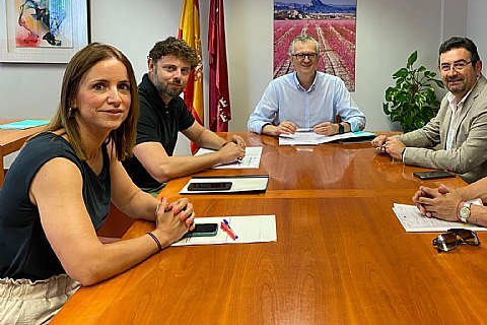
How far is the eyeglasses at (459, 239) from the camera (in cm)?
153.4
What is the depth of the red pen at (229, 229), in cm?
163.3
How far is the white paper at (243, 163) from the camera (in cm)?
262.7
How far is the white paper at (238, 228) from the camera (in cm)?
163.3
